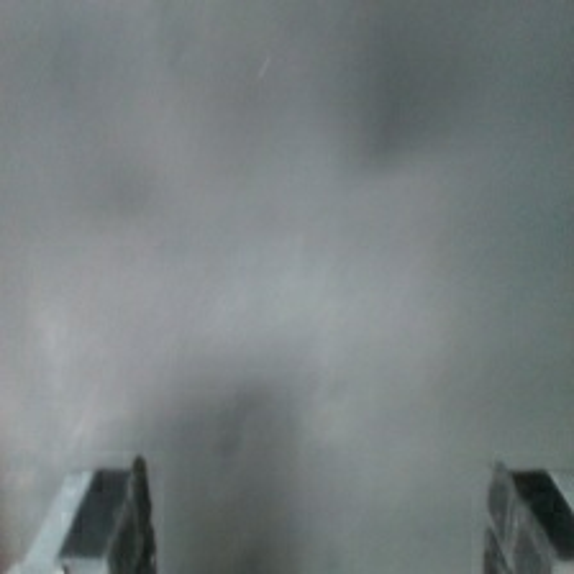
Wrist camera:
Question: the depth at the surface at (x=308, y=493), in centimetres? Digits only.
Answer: 14.1

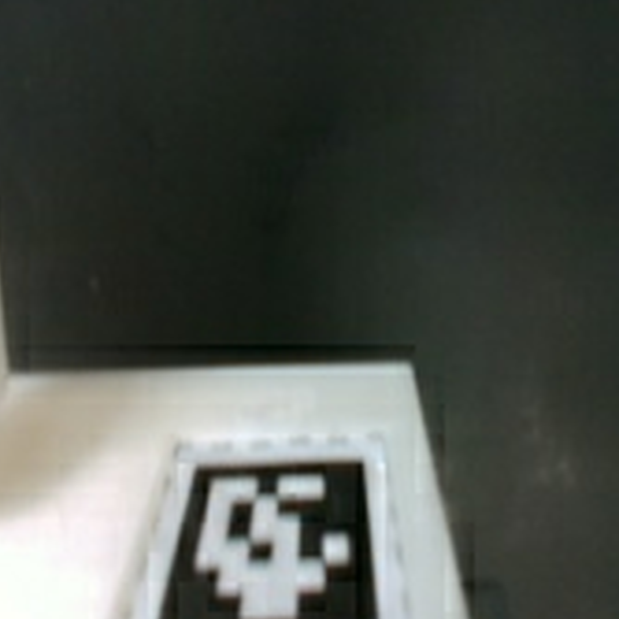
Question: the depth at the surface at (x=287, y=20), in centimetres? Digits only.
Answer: 11.6

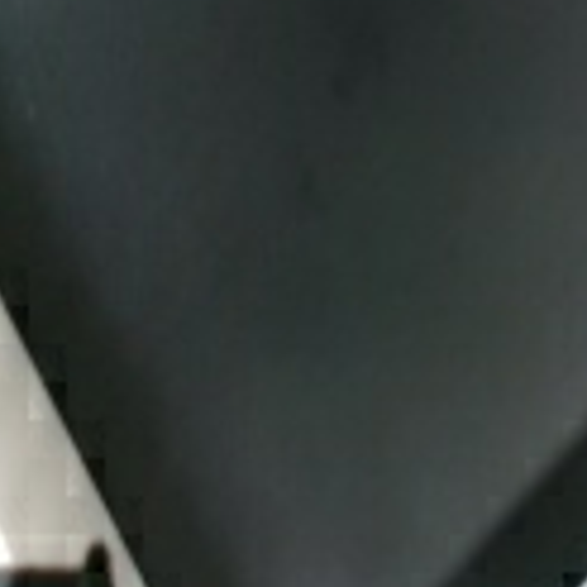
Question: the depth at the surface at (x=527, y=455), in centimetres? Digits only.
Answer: 16.9

